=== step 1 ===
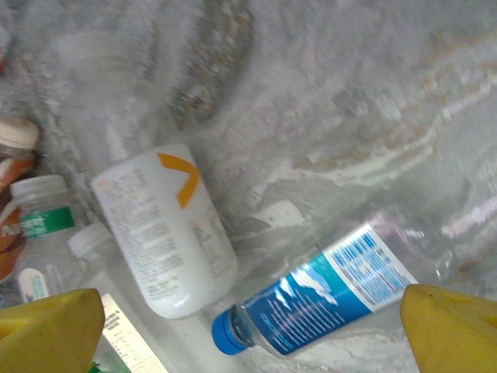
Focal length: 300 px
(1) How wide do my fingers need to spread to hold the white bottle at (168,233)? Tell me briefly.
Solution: It's about 6.3 centimetres across.
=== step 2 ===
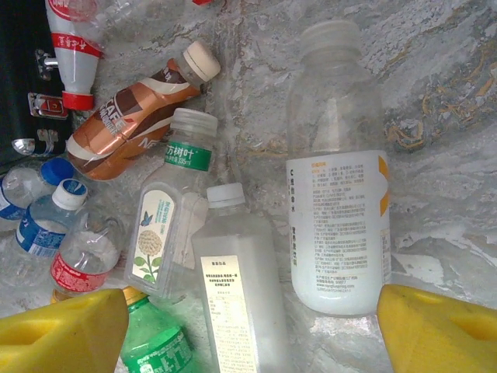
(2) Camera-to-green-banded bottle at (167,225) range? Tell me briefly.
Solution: The depth is 24.7 centimetres.
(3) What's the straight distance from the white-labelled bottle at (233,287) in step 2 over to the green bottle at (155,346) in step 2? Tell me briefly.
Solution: Roughly 12.2 centimetres.
